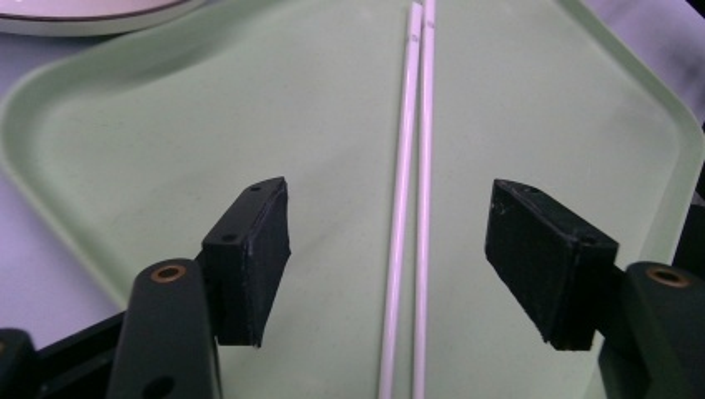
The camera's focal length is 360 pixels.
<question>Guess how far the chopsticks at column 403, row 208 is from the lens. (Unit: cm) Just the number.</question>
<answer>17.7</answer>
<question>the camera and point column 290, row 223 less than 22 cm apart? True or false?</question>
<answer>True</answer>
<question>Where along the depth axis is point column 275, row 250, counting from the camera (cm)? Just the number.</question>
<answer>9.0</answer>
